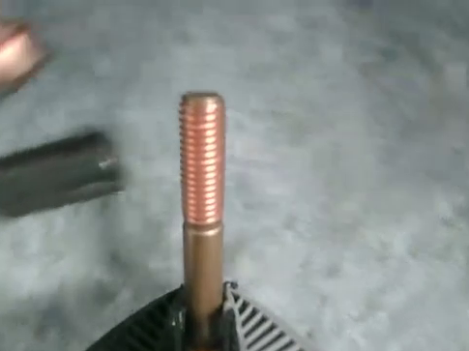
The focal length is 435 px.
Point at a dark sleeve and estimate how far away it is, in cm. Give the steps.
Pixel: (43, 173)
Edges: (34, 147), (52, 208)
Apparent size = sqrt((52 - 34)^2 + (208 - 147)^2) = 64 px
Actual size: about 1.9 cm
Distance from the camera = focal length * actual size / apparent size = 435 * 1.9 / 64 = 12.9 cm
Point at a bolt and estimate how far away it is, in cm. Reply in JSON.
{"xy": [201, 192], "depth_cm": 10.3}
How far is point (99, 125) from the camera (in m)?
0.122
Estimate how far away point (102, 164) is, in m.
0.126
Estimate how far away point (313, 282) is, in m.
0.159
